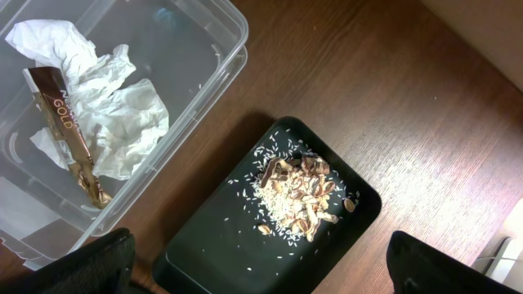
**Where do I need to move, side to side and up and down, to be pointing at the shallow black tray located at (218, 246)?**
left 0.058 metres, down 0.209 metres

**Where do I need to move, side to side and up and down, to be pointing at the tan-gold wrapper located at (44, 77)?**
left 0.227 metres, up 0.022 metres

**How much further along its pointing direction must the tool tip go to reach the level of the shallow black tray located at (218, 246)?**
0.206 metres

